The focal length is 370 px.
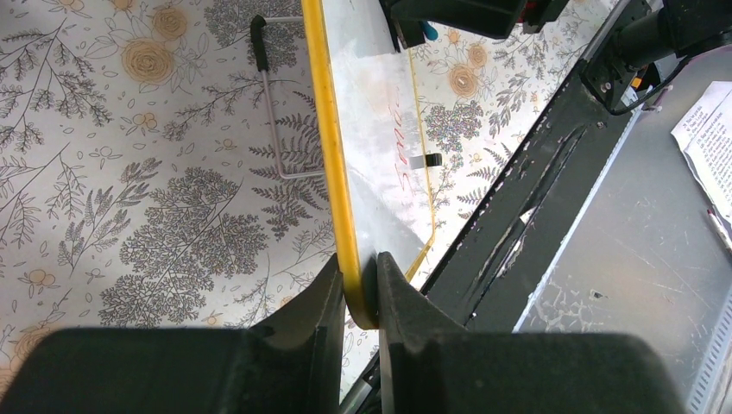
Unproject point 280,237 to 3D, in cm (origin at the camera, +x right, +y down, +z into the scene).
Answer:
(-8.1, 2.5, 34.5)

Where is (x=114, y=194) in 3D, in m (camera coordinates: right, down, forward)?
(-0.205, -0.013, 0.298)

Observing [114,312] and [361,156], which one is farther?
[114,312]

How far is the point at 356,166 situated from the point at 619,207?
1.728 feet

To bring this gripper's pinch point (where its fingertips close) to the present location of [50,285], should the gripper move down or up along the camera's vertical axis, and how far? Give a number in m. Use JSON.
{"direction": "down", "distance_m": 0.038}

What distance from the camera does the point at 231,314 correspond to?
32.4 cm

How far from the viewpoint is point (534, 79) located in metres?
0.479

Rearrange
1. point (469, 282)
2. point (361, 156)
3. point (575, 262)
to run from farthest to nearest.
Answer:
point (575, 262) > point (469, 282) > point (361, 156)

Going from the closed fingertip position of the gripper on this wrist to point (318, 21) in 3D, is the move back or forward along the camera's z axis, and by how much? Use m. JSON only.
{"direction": "back", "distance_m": 0.031}

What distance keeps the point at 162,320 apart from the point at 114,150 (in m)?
0.145

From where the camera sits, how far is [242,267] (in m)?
0.331

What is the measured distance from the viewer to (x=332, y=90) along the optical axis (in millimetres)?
119

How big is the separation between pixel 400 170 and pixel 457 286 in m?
0.230

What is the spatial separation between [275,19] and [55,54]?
182 millimetres

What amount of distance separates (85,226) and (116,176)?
0.046m

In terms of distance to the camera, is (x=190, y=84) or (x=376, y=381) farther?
(x=376, y=381)

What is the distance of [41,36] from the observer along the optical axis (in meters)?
0.288

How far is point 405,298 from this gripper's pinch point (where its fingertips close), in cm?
5.7

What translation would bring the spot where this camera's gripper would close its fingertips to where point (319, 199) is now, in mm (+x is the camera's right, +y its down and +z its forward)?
(-44, -30, 212)

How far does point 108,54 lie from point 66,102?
51mm

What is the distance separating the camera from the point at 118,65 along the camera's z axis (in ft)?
1.004

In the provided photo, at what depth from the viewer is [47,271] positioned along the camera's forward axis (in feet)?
0.914

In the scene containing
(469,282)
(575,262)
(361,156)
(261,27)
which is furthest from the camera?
(575,262)

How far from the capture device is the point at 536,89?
1.571 ft

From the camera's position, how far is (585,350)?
0.033 meters

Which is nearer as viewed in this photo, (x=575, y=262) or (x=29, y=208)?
(x=29, y=208)

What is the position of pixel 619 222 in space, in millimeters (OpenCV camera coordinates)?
(353, 17, 516)
